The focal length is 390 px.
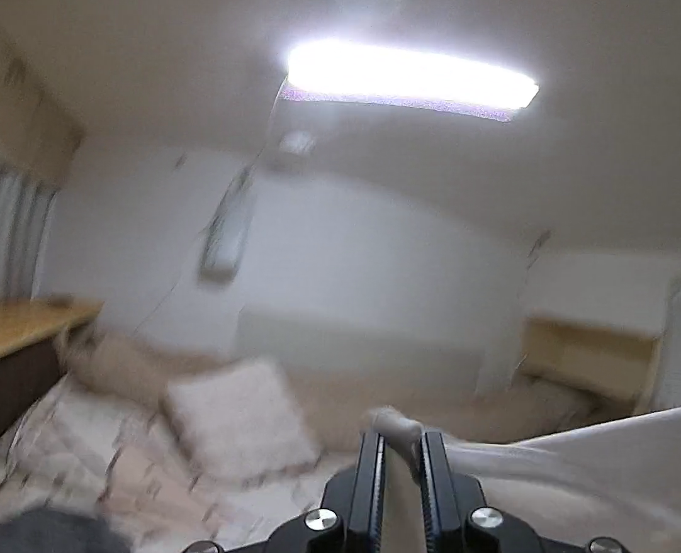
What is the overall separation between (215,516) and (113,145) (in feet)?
4.358

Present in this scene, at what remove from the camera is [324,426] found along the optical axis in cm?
118.8

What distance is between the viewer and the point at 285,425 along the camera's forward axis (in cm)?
105.0

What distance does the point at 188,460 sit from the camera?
892mm

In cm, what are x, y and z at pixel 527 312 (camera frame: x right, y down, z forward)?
(96.9, 16.8, 184.8)

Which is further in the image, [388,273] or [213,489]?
[388,273]

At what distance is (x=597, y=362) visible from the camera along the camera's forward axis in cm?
161.6

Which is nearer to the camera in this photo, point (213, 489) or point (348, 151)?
point (213, 489)

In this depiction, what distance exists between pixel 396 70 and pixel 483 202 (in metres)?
0.846

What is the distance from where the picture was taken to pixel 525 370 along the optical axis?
6.008 feet

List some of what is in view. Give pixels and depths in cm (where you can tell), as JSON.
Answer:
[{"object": "white garment", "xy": [600, 450]}, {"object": "bed", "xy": [104, 450], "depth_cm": 68.8}]

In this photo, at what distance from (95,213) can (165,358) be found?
0.633 m

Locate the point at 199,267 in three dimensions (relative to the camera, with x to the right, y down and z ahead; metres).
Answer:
(-0.526, -0.050, 1.383)

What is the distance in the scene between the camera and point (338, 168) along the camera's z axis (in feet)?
4.806

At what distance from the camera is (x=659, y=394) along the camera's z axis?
107.0 cm

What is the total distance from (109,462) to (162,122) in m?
1.089

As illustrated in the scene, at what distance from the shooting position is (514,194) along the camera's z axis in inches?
49.75
